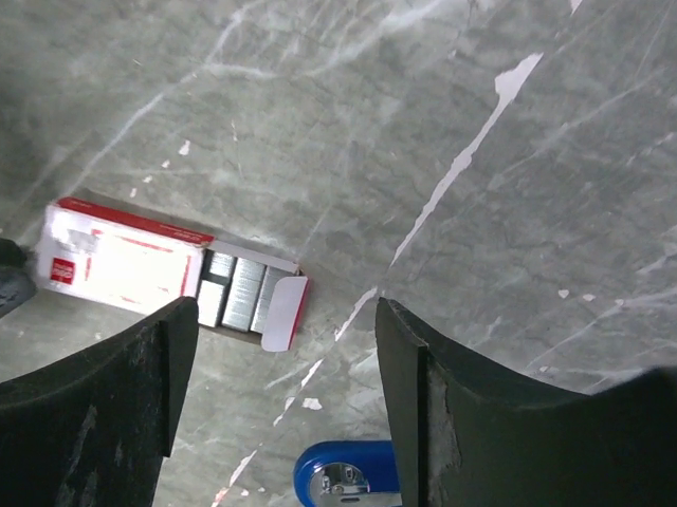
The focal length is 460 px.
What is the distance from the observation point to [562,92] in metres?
0.188

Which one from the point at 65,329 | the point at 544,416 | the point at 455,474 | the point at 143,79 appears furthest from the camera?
the point at 65,329

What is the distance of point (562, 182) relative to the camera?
195 mm

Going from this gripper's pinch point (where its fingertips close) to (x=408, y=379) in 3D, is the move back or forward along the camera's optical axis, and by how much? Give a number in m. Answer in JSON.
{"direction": "back", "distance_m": 0.046}

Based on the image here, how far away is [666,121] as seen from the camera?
0.625ft

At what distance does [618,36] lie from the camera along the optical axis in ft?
0.603

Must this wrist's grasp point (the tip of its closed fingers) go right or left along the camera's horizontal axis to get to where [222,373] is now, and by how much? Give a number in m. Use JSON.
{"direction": "left", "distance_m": 0.037}

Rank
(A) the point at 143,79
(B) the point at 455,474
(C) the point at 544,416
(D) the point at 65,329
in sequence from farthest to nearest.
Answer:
(D) the point at 65,329 > (A) the point at 143,79 > (B) the point at 455,474 > (C) the point at 544,416

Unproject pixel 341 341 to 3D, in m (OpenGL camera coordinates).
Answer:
(0.001, -0.040, -0.209)

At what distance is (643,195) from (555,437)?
0.599 feet

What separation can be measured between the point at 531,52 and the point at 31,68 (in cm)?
20.5

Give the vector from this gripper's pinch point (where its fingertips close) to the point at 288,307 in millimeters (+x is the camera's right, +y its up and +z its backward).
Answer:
(-4, -5, -44)

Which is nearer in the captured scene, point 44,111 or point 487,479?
point 487,479

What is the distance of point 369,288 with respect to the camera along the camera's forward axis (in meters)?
0.204

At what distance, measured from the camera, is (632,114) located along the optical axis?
190 mm

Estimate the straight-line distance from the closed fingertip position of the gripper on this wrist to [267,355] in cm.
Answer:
7.0

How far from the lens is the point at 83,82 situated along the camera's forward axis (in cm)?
18.4

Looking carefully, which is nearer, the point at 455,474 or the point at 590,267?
the point at 455,474

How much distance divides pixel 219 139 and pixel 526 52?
12.8cm

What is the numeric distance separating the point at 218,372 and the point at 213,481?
5.9 cm

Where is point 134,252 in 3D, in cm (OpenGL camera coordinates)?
(-8.4, 0.0, -18.4)

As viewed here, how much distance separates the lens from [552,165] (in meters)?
0.194

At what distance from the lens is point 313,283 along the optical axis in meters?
0.203

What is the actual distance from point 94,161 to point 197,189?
0.153ft

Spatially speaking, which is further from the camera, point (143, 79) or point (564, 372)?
point (564, 372)

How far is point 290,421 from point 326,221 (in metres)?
0.098

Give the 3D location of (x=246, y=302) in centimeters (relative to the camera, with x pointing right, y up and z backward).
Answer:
(-4.0, -2.1, -19.7)
